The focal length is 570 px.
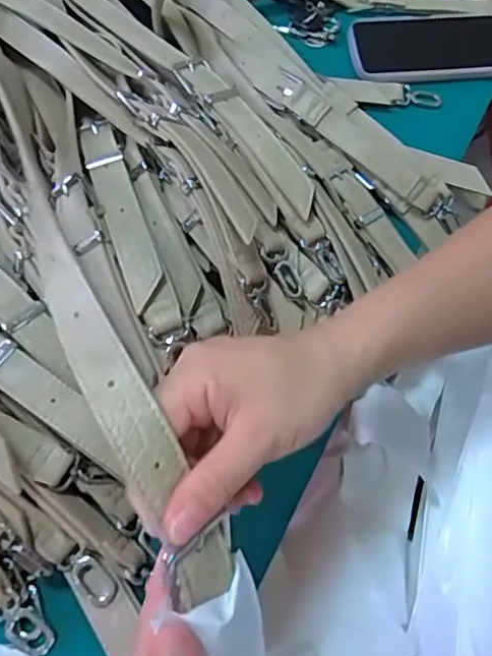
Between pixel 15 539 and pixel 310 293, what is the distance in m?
0.23

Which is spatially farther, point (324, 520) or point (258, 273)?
point (324, 520)

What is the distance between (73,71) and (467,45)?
393mm

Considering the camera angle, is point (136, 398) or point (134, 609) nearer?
point (136, 398)

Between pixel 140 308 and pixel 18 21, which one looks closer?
pixel 140 308

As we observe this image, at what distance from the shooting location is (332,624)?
1.411 feet

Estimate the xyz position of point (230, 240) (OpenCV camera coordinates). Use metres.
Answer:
(-0.009, -0.059, 0.372)

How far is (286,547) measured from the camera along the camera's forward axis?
45.7cm

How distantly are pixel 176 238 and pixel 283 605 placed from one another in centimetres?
27.4

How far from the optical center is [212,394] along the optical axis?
260 mm

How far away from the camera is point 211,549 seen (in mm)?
262

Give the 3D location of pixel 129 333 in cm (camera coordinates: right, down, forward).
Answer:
(-7.1, 0.1, 37.2)

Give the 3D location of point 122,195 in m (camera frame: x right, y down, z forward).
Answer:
(-0.083, -0.093, 0.396)

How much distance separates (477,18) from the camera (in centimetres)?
53.7

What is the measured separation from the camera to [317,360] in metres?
0.27

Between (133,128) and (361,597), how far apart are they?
375mm

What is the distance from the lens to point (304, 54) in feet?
1.81

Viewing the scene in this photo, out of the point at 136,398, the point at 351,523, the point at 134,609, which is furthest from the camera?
the point at 351,523

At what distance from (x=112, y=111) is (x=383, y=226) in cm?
22.1

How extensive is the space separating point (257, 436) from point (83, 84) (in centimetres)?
31.8

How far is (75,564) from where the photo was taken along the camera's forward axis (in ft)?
1.23

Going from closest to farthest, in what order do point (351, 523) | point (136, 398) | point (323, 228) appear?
point (136, 398) → point (323, 228) → point (351, 523)

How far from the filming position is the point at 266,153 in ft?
1.34
